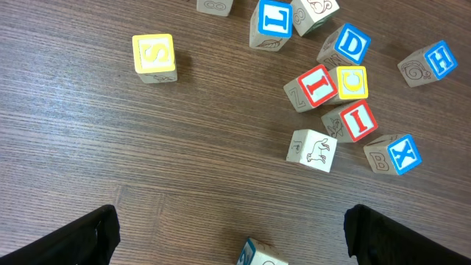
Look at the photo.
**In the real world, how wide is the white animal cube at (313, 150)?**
4.0 cm

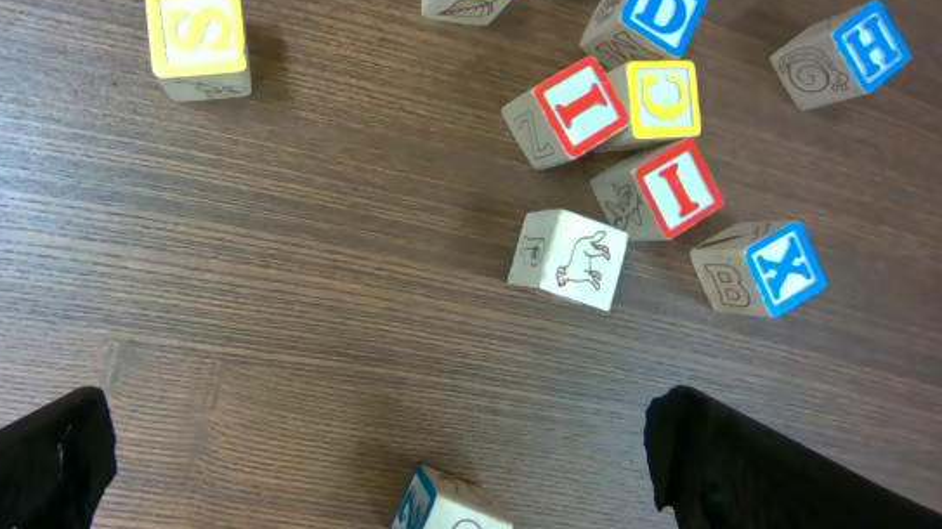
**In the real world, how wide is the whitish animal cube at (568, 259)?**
3.9 cm

